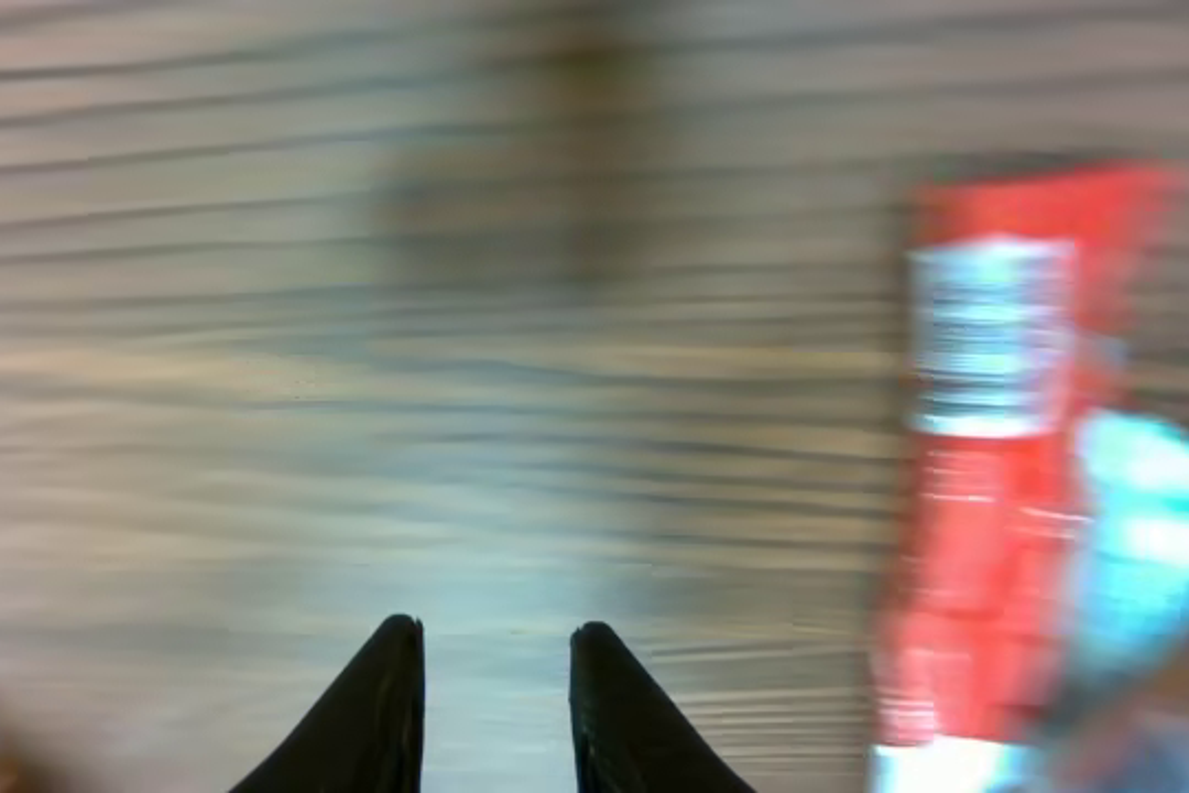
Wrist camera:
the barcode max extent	0.03 meters.
